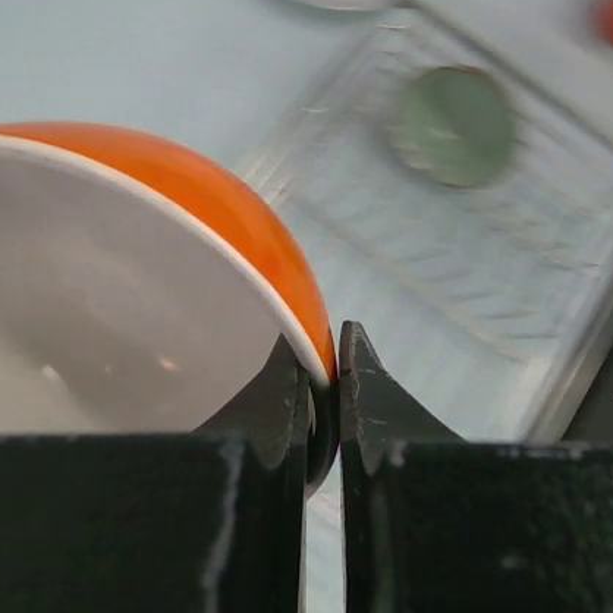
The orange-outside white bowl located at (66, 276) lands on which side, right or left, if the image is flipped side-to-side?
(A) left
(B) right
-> (B)
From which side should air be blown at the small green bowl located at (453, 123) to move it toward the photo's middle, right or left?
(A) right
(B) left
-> (A)
